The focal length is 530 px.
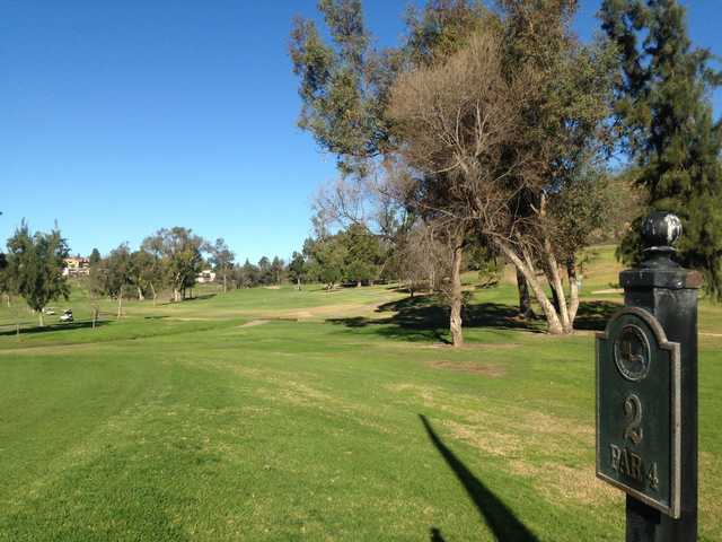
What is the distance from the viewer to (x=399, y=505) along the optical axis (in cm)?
584

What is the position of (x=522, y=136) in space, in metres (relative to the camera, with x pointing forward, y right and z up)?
(25.95, 7.90, 6.58)

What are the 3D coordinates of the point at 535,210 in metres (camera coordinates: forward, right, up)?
(27.62, 9.06, 3.14)

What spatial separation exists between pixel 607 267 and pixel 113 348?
70.1m

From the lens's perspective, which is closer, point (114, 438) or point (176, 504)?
point (176, 504)

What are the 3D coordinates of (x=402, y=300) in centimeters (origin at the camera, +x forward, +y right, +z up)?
(6359, 493, -358)

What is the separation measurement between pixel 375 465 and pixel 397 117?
21027 mm

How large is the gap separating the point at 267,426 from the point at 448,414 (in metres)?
4.05

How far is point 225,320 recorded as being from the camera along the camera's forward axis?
53469mm

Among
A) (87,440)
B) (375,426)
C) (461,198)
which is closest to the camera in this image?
(87,440)

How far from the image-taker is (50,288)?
45.0 meters

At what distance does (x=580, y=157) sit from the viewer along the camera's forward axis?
26.8 meters

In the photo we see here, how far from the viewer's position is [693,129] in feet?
86.5

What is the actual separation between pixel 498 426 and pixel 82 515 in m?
7.37

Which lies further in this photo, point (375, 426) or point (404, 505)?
point (375, 426)

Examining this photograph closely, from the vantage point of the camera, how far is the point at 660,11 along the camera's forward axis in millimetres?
26453

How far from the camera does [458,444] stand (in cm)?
869

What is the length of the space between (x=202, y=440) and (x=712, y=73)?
2937 centimetres

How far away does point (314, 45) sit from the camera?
1228 inches

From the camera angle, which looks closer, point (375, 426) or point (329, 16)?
point (375, 426)

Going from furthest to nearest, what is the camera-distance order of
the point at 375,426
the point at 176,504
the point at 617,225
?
the point at 617,225 > the point at 375,426 > the point at 176,504

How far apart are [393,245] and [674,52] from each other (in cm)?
1706

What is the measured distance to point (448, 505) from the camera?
5.97 meters
